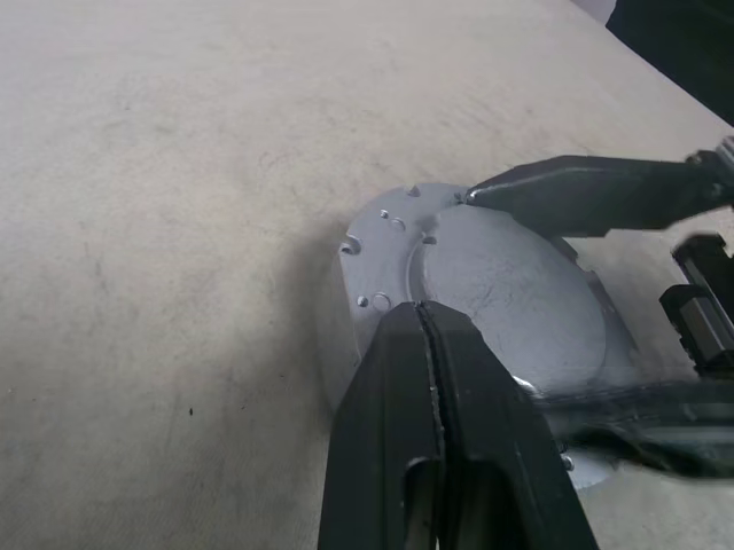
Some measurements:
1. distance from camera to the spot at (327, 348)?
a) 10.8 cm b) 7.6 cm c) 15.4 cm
a
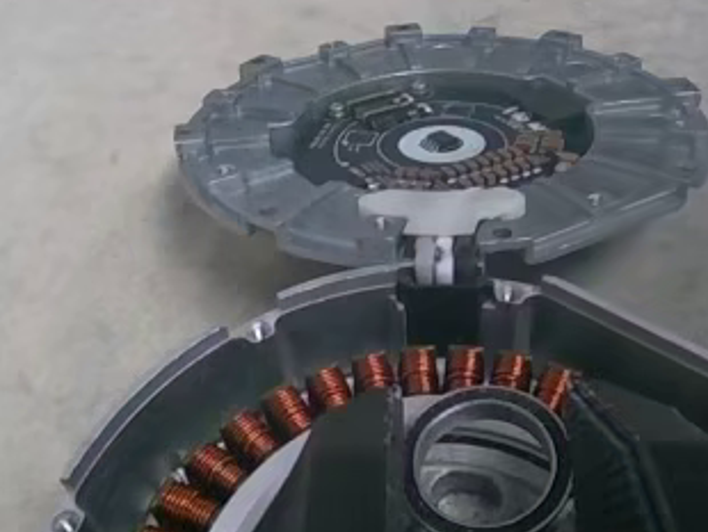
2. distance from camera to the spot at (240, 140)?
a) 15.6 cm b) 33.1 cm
a
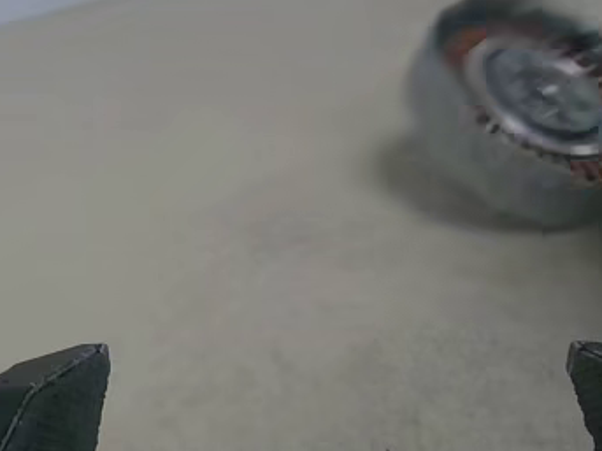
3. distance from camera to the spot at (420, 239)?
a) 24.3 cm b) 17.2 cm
a
